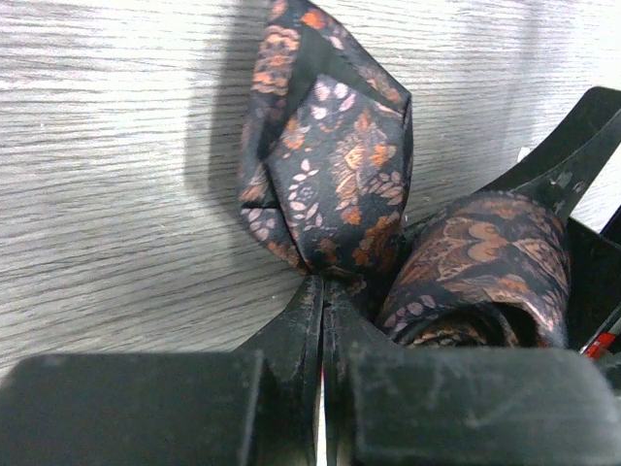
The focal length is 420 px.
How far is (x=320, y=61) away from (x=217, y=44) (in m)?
0.03

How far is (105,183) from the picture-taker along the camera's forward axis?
10.6 cm

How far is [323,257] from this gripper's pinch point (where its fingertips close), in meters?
0.02

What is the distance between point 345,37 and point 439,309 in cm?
8.0

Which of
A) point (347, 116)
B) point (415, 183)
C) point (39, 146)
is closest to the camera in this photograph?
point (39, 146)

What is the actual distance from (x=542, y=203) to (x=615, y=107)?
0.04 m

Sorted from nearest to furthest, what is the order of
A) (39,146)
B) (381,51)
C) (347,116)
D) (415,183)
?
(39,146), (347,116), (381,51), (415,183)

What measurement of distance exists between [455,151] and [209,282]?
4.52 inches

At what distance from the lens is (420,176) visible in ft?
0.55

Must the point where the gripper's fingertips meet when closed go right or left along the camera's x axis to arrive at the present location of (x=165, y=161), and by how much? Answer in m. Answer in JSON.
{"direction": "left", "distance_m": 0.042}

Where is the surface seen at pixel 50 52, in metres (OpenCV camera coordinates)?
(-0.057, -0.039, 0.093)

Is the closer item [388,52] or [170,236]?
[170,236]

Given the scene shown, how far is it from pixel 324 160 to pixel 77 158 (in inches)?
2.43

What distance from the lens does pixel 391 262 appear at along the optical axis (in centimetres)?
14.5

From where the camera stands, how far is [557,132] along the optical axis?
16.6cm

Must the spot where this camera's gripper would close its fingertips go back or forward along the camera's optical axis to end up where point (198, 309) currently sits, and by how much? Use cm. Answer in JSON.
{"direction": "back", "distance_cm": 2.0}

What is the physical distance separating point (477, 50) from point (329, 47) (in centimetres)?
8.8

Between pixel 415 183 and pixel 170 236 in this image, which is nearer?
pixel 170 236

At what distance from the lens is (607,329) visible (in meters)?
0.14

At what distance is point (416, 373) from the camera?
0.106ft

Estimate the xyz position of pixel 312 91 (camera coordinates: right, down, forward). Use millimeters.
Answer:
(1, -38, 112)

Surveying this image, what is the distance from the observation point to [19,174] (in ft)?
0.32

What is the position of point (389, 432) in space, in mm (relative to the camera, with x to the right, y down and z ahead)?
(6, 14, 30)

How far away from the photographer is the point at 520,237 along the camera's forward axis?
130 mm

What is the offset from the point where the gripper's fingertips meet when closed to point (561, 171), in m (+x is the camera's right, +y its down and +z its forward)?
(0.092, -0.042, 0.005)

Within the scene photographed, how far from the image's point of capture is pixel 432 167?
17.0 cm

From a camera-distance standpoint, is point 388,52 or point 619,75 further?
point 619,75
